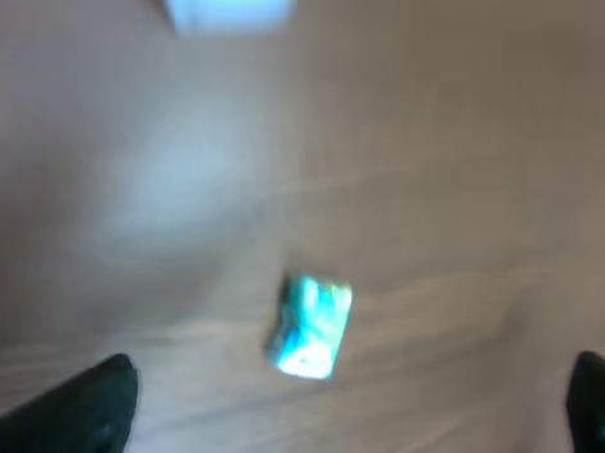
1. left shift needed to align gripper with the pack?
yes
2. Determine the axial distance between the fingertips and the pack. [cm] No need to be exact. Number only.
18
